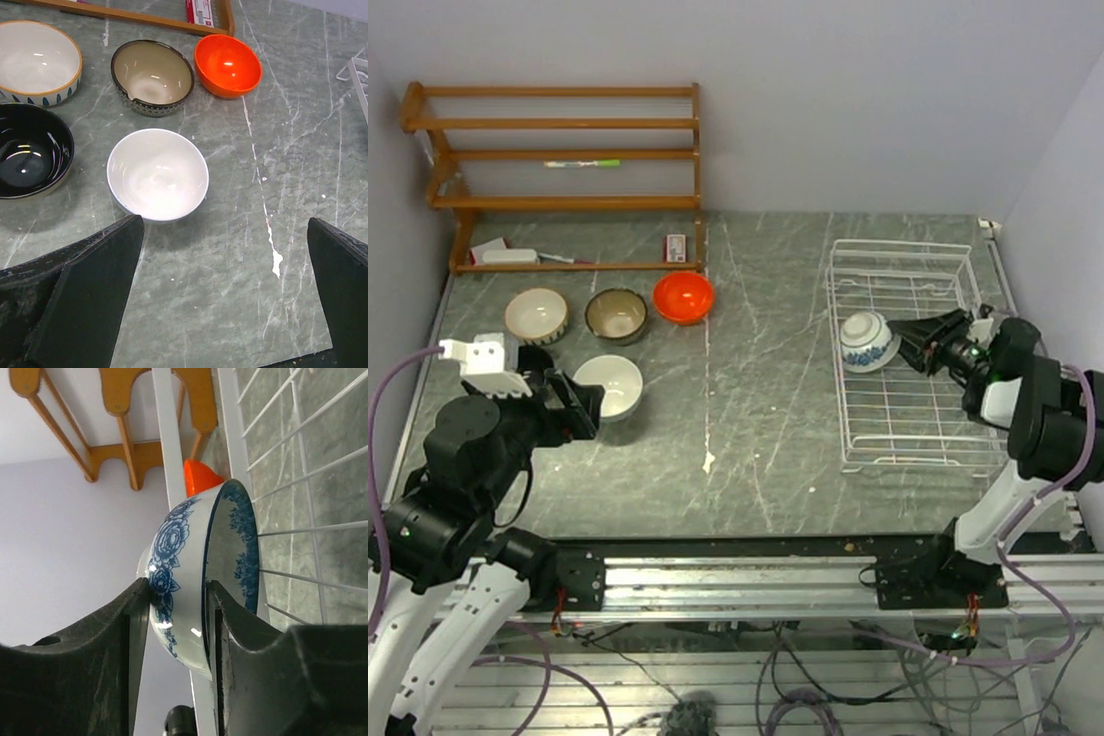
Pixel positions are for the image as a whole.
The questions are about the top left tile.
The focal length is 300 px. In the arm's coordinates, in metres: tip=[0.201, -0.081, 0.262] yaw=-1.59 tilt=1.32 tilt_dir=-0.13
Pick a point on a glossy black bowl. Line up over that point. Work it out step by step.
Glossy black bowl: at (25, 150)
Going straight down, the gripper lands at: (152, 281)
Error right in the picture ≈ -0.166 m
Error up in the picture ≈ 0.138 m
Picture right, in the arm's axes = (cos(yaw), sin(yaw)) = (cos(-1.59), sin(-1.59)) = (-0.019, -1.000)
Picture up, in the arm's axes = (-sin(yaw), cos(yaw)) = (1.000, -0.019)
Move = error right · picture right + error up · picture up = -0.166 · (-0.019, -1.000) + 0.138 · (1.000, -0.019) = (0.141, 0.163) m
New position = tip + move = (0.201, -0.081) + (0.141, 0.163) = (0.342, 0.082) m
Length of the move = √(0.141² + 0.163²) = 0.216 m
Lined up already (within 0.02 m)? 0.216 ≥ 0.02, so no
